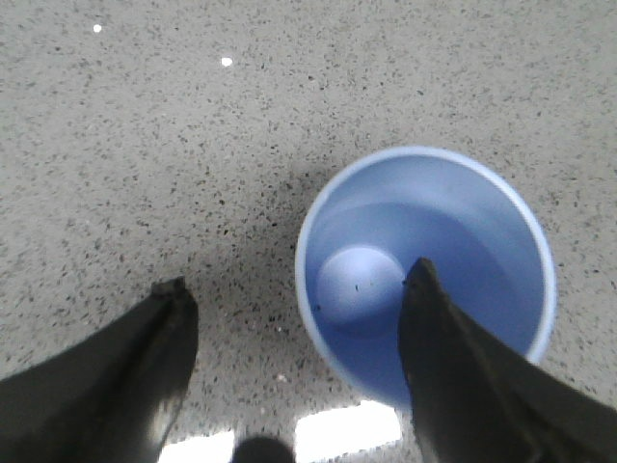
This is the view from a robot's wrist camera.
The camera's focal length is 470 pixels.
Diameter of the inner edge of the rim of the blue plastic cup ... 7 cm
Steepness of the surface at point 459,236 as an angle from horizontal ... 84°
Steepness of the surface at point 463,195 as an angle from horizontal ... 88°
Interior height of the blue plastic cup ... 11 cm
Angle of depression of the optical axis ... 77°
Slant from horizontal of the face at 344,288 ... 1°
